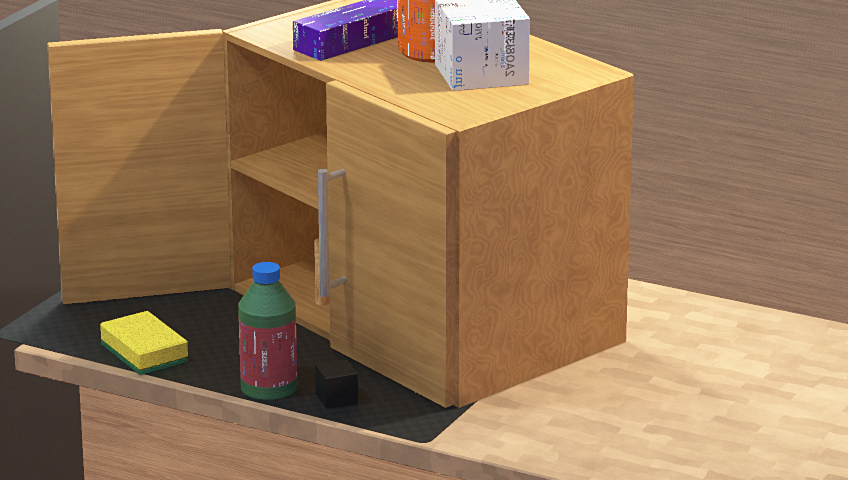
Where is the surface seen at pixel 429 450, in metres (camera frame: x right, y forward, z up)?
(0.006, 3.174, -0.228)

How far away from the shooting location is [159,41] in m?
3.400

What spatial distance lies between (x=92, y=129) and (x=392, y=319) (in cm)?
43.6

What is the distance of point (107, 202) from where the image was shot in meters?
3.464

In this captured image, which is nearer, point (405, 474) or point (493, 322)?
point (493, 322)

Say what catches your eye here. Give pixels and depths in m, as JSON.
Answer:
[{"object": "sponge", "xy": [144, 342], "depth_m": 3.349}]

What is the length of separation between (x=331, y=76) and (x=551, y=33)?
320.9 centimetres

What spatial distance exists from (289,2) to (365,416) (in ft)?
11.455

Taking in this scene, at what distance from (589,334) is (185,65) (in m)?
0.564

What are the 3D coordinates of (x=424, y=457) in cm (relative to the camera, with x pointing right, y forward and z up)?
(0.1, 318.1, -23.6)

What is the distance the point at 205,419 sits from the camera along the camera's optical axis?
476.9 cm

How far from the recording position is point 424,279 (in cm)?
322.0

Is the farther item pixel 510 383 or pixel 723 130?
pixel 723 130

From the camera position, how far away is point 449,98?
321.7 cm

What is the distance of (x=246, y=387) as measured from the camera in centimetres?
328.5

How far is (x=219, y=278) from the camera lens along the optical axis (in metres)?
3.537

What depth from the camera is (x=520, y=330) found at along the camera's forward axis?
3.287m

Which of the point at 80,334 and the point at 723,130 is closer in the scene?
the point at 80,334
